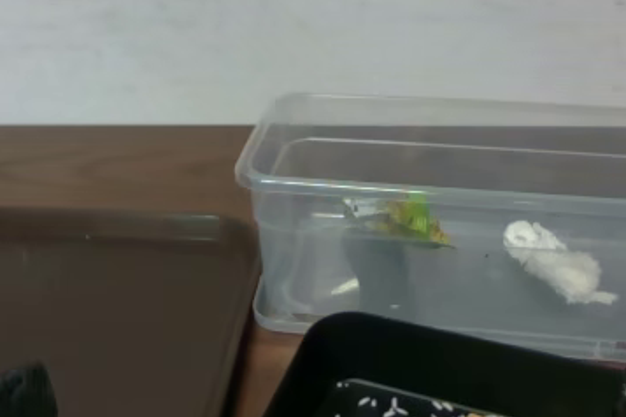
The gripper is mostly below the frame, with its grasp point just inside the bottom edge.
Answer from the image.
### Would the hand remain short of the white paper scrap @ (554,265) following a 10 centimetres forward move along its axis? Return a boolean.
True

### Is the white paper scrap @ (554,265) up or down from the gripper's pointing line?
down

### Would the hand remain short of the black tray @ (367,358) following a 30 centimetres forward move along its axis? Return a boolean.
False

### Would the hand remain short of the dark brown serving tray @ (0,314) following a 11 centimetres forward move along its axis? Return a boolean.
True

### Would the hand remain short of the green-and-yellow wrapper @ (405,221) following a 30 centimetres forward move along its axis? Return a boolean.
False

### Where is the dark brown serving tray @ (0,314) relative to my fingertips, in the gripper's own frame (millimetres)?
left: 207, then down: 140, then forward: 223

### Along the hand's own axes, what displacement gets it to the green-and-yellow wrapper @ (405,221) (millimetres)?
right: 40, then down: 60, then forward: 197

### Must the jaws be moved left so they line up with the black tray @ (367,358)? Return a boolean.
False

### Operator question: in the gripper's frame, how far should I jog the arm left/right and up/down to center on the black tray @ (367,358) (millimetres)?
right: 21, then down: 129

